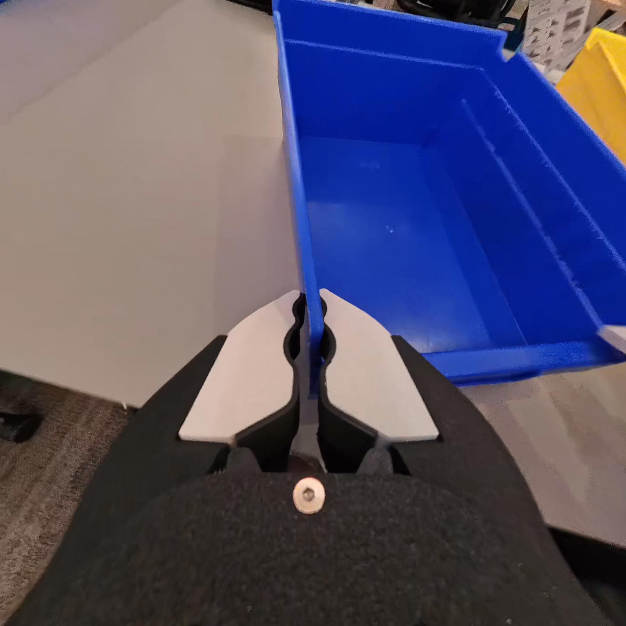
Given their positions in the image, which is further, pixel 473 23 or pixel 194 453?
pixel 473 23

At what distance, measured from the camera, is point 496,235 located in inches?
9.48

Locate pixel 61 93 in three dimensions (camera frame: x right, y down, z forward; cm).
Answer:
(-25.7, -22.5, 26.8)

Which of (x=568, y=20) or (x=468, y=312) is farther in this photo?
(x=568, y=20)

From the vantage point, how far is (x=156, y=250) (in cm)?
20.7

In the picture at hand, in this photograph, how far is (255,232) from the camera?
229 millimetres

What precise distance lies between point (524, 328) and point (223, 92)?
403 millimetres

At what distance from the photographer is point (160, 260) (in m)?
0.204

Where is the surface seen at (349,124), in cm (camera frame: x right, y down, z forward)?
(4.0, -20.8, 29.0)

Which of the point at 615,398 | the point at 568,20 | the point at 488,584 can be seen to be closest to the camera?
the point at 488,584

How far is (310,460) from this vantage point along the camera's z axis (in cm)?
16.3

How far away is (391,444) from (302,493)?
0.077ft

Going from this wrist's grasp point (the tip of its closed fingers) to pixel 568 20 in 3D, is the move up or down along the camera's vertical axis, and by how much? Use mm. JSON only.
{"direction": "up", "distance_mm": 1694}

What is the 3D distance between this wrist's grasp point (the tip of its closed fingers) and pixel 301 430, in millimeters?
89

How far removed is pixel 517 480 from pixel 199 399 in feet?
0.251

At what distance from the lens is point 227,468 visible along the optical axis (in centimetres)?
5.6

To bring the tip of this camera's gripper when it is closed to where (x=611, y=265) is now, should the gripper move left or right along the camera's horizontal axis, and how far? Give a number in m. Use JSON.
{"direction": "right", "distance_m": 0.190}

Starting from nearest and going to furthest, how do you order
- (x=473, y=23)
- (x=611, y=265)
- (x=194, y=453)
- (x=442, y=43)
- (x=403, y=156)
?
(x=194, y=453), (x=611, y=265), (x=442, y=43), (x=403, y=156), (x=473, y=23)

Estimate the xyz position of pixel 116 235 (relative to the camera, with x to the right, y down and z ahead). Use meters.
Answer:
(-0.155, -0.061, 0.207)

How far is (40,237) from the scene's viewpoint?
197 mm

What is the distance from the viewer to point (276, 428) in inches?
2.70

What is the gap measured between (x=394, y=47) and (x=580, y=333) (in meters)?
0.285

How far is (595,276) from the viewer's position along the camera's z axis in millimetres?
174

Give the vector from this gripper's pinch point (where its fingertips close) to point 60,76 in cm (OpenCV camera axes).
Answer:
(-26.7, -24.2, 13.6)

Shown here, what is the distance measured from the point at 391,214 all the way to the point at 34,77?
400 millimetres

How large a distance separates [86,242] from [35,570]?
34.32 inches
